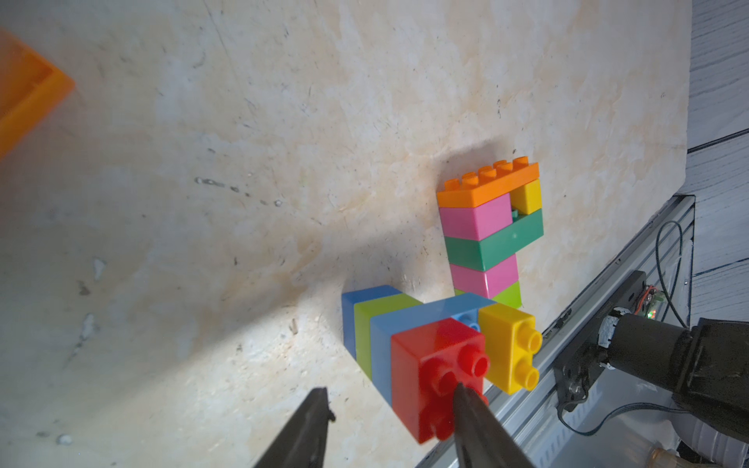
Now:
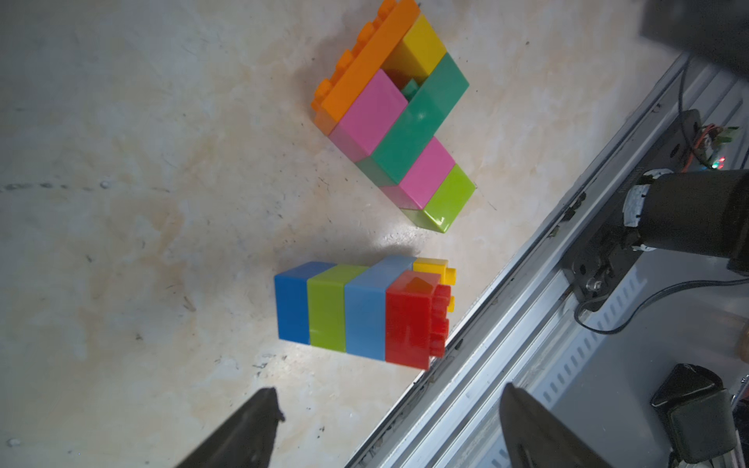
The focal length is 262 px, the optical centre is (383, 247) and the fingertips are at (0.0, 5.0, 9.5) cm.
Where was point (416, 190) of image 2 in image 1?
[492, 284]
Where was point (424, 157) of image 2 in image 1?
[505, 263]
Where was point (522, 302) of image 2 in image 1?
[523, 391]
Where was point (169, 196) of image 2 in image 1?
[319, 228]
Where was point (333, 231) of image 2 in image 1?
[419, 292]
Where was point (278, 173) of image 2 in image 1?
[399, 234]
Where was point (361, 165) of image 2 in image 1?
[454, 247]
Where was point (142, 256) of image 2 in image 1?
[277, 272]
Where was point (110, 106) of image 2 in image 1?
[310, 145]
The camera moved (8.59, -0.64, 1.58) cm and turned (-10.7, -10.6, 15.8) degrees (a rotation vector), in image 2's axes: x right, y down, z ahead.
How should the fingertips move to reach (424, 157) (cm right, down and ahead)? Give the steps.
Match in image 1: (505, 263)
Lens distortion: small
Corrected for the turn = (505, 263) rotated by (10.7, 10.6, -15.8) degrees = (566, 167)
Parallax in x = 566 − 424 = 142 px
Pixels from centre = 566 − 383 = 183 px
Depth = (focal length × move right − pixels from centre × move ahead) / parallax = (262 × 8.59 − 183 × 1.58) / 142 = (2250.58 − 289.14) / 142 = 1961.44 / 142 = 13.8 cm
Right of the camera ≈ 2.2 cm
Down from the camera ≈ -4.4 cm
Offset = (right, down, depth) − fingertips = (2.2, -4.4, 13.8) − (0.0, 5.0, 9.5) = (2.2, -9.4, 4.3) cm
Would the fingertips close on that exact spot? no
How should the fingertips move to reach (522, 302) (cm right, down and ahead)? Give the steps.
Match in image 1: (523, 391)
Lens distortion: small
Corrected for the turn = (523, 391) rotated by (10.7, 10.6, -15.8) degrees = (610, 296)
Parallax in x = 610 − 522 = 88 px
Pixels from centre = 610 − 383 = 227 px
Depth = (focal length × move right − pixels from centre × move ahead) / parallax = (262 × 8.59 − 227 × 1.58) / 88 = (2250.58 − 358.66) / 88 = 1891.92 / 88 = 21.5 cm
Right of the camera ≈ 11.4 cm
Down from the camera ≈ 4.2 cm
Offset = (right, down, depth) − fingertips = (11.4, 4.2, 21.5) − (0.0, 5.0, 9.5) = (11.4, -0.8, 12.0) cm
Would the fingertips close on that exact spot? no
